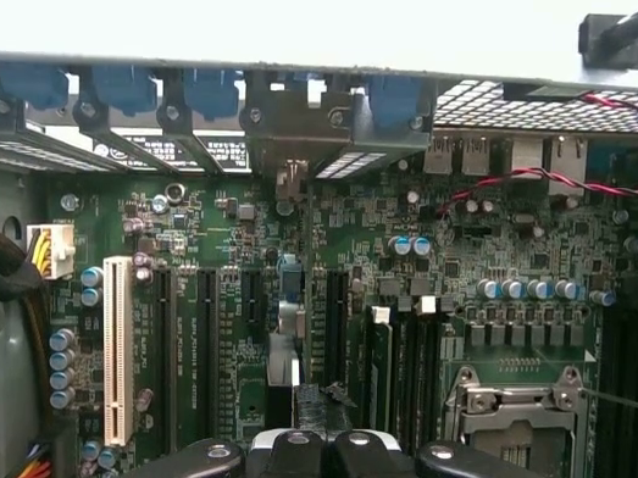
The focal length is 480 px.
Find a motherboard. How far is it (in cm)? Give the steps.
Location: (440, 313)
Endpoints: (53, 314), (605, 316)
Size in pixels = sqrt((605 - 53)^2 + (316 - 314)^2) = 552 px
Real size: about 27.4 cm
Depth = focal length * real size / size in pixels = 480 * 27.4 / 552 = 23.8 cm
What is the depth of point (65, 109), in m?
0.117
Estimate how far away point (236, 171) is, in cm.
22.0
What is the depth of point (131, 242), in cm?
22.5
